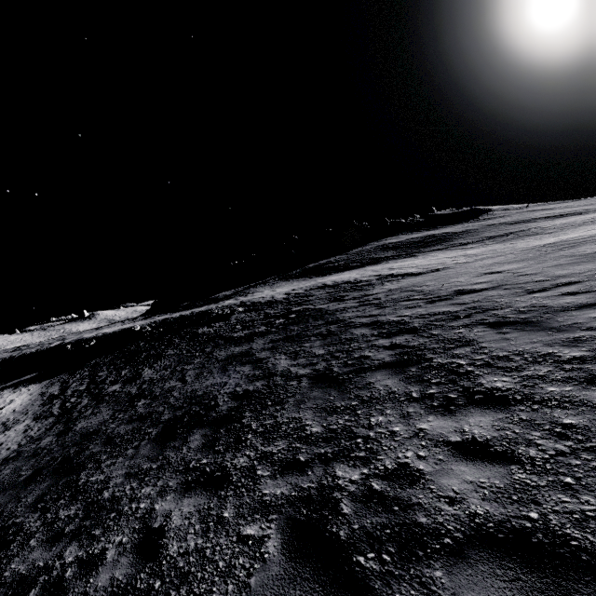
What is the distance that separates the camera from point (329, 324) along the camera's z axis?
1241 cm

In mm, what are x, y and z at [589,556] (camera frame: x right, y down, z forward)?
(1995, 1772, 2043)

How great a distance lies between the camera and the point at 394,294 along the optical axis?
14.4 meters

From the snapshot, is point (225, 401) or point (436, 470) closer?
point (436, 470)

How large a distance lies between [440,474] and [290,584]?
1.79m

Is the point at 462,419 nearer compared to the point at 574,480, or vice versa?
the point at 574,480

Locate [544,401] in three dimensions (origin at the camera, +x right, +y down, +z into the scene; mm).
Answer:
(3045, 1284, 3684)

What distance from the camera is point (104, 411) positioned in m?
12.1

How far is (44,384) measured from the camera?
72.6ft

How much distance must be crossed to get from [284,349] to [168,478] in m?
6.20

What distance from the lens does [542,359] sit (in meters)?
4.62

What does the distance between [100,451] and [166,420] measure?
1.76 metres

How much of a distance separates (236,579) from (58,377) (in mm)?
27153

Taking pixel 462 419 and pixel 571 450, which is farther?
pixel 462 419

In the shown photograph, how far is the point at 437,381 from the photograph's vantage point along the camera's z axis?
16.7 feet

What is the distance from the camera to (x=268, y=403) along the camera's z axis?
6.79m

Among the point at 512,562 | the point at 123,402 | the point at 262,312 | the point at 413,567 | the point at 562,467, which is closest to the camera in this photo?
the point at 512,562

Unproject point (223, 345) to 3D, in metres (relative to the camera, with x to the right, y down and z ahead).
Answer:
(-4.08, 2.59, 16.42)

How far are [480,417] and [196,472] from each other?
4.52 metres

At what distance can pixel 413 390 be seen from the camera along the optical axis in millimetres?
5043

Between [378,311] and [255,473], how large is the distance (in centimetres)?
854

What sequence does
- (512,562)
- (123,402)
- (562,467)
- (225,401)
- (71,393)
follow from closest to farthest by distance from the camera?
(512,562) → (562,467) → (225,401) → (123,402) → (71,393)

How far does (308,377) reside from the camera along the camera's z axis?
7.41 metres
